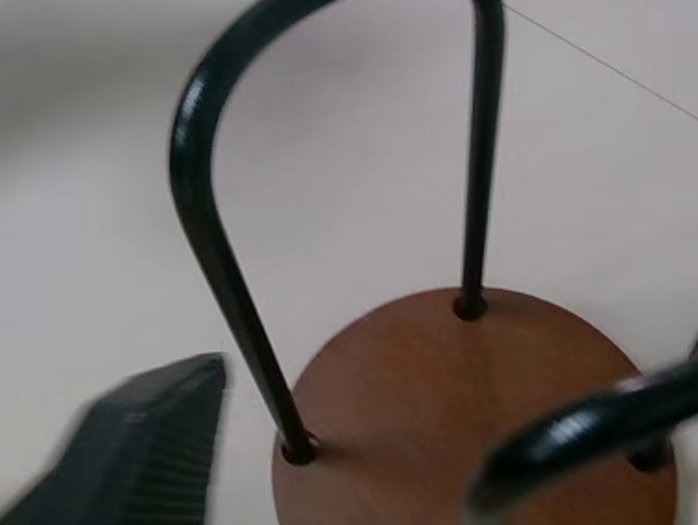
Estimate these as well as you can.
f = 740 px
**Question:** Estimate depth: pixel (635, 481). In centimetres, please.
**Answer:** 18.2

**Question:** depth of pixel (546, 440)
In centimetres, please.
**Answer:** 6.9

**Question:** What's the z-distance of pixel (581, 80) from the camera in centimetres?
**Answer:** 29.0

